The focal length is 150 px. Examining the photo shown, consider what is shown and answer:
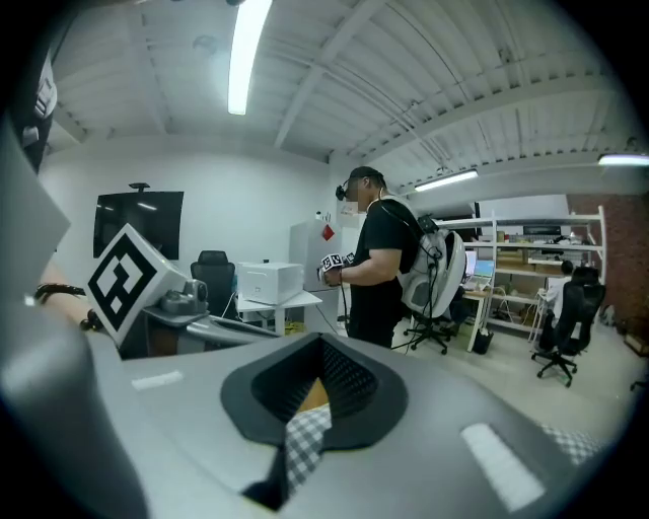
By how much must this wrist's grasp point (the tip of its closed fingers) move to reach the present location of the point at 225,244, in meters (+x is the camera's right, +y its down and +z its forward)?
(-1.206, -0.216, 1.613)

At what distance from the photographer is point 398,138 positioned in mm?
1803

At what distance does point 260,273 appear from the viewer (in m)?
0.908

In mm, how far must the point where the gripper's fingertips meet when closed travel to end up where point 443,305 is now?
717

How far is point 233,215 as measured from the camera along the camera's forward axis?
1.753 m

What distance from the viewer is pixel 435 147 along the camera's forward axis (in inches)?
69.58

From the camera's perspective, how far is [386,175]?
283.3cm

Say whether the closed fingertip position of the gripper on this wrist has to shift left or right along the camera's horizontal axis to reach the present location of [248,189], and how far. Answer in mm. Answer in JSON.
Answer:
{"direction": "left", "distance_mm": 979}

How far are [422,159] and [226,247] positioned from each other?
3.343 m

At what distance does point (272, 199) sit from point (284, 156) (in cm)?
72.3

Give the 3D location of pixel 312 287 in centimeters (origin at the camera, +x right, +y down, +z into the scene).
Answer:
(-11.4, 30.8, 159.1)

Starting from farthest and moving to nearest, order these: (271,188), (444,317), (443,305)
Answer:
(271,188) → (444,317) → (443,305)

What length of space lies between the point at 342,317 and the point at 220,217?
2.180 meters

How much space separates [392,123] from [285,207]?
188.8 centimetres

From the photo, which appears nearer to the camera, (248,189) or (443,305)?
(443,305)

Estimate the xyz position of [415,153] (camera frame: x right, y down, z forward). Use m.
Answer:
(1.507, -1.722, 2.031)

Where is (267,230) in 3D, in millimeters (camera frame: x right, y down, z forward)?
(-739, -359, 1935)

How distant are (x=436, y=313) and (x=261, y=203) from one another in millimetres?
2110

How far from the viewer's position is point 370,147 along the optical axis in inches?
84.37

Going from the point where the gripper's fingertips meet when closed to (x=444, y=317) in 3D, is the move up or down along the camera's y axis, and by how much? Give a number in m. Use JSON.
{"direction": "down", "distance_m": 0.586}

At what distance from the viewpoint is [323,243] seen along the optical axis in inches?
65.45

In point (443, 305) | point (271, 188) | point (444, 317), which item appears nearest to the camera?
point (443, 305)

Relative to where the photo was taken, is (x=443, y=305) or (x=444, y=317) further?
(x=444, y=317)

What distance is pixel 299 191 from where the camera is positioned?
6.934 feet

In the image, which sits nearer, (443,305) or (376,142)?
(443,305)

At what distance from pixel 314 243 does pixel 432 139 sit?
231.1 cm

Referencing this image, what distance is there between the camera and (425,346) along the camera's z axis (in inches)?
56.74
